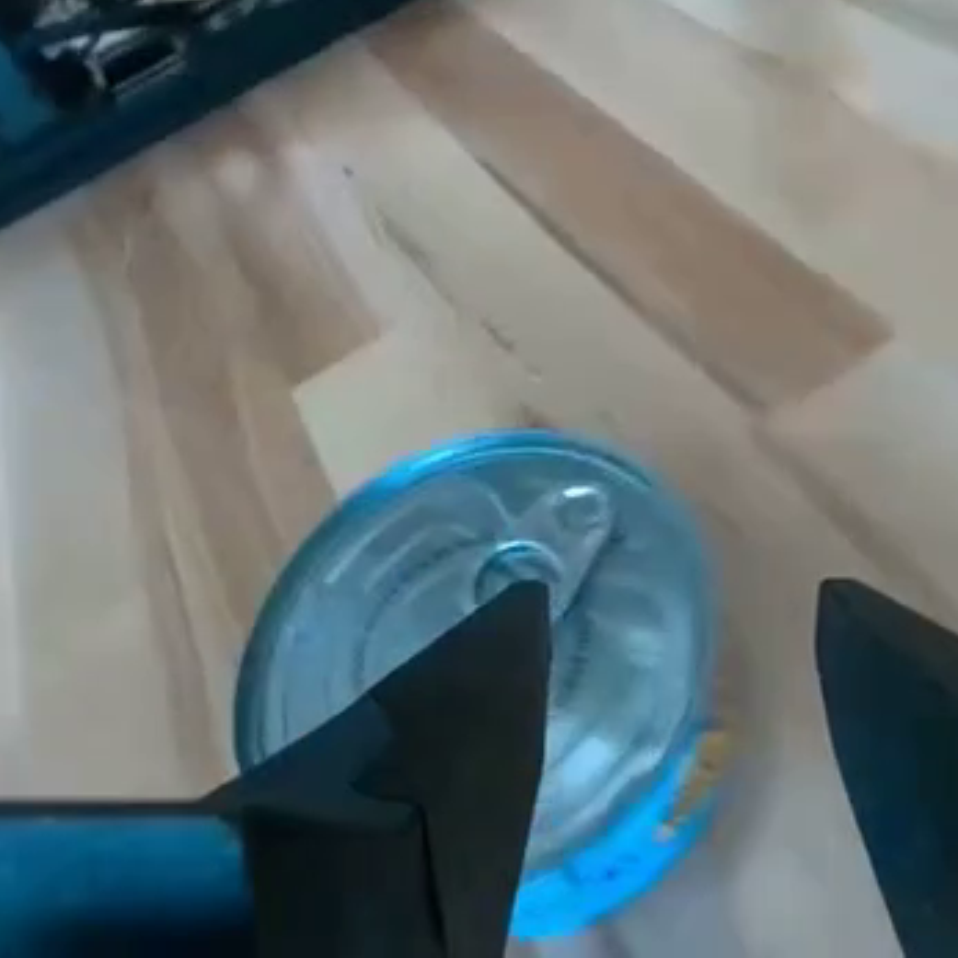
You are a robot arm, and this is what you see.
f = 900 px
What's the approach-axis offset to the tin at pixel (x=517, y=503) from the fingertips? 0.069 meters along the approach axis.
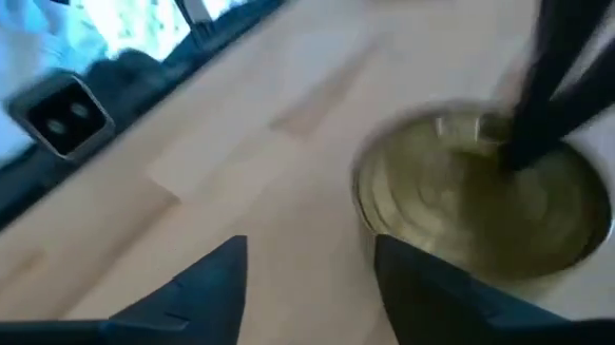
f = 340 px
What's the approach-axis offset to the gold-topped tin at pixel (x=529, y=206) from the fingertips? 0.036 meters along the approach axis.
